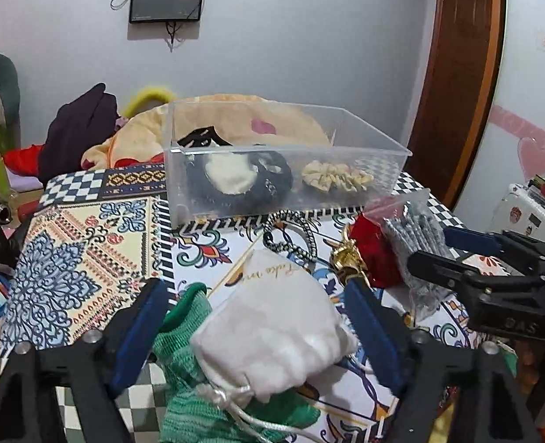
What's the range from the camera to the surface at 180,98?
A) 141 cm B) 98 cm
A)
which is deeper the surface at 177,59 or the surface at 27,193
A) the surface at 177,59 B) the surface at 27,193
A)
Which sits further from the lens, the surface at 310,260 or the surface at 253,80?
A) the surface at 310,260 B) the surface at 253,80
B)
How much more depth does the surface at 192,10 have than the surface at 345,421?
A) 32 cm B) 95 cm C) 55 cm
B)
